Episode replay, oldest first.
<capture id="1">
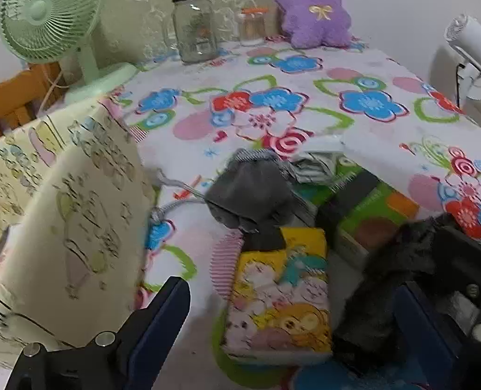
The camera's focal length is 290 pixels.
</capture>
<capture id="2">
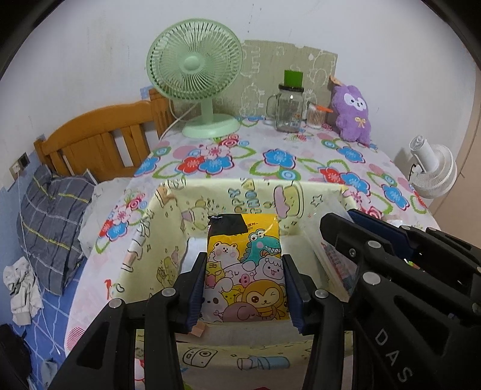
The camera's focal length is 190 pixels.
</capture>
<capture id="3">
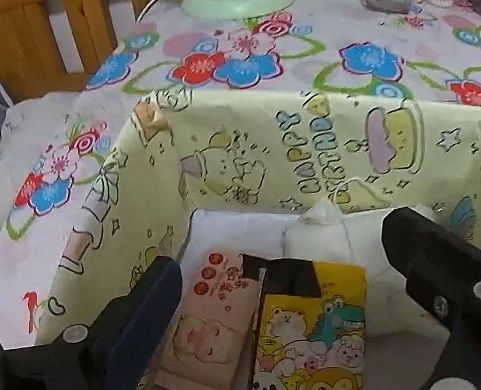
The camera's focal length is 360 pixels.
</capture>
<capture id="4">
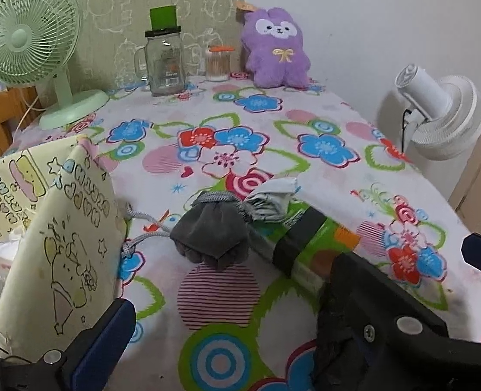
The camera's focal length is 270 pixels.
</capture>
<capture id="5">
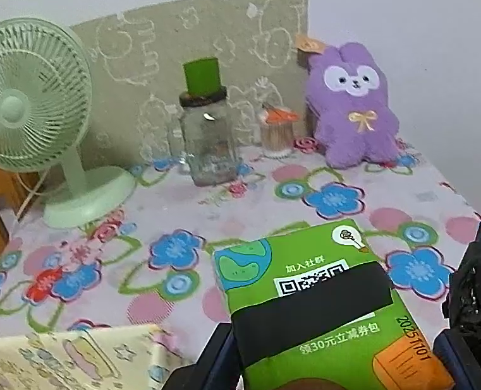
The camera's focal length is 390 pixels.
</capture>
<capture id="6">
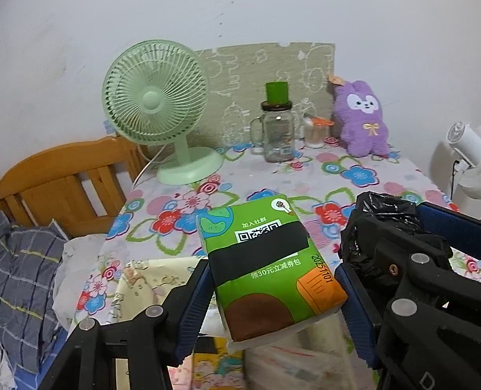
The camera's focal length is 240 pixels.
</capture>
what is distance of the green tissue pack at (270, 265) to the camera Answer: 10.3 cm
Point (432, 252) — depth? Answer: 6.5 cm
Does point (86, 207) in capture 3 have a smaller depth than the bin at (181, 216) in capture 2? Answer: Yep
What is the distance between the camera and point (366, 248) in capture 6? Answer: 10.4 cm
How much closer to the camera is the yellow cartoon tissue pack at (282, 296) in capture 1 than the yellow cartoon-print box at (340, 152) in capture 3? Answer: 5.1 cm
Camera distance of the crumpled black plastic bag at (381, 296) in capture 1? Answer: 11.8 cm
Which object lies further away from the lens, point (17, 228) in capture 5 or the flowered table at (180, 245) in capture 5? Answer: Point (17, 228) in capture 5
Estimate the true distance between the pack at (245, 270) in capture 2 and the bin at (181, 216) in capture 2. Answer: 12.5 cm
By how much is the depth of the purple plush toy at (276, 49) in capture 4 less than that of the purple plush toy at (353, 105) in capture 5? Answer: 8.8 cm
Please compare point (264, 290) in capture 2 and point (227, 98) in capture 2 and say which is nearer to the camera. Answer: Point (264, 290) in capture 2
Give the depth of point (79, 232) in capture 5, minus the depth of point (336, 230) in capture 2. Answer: 45.7 cm
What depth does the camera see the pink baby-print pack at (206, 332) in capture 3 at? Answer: 17.9 cm
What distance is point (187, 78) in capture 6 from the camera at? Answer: 39.8 cm
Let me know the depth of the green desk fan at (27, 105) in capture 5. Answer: 43.8 cm
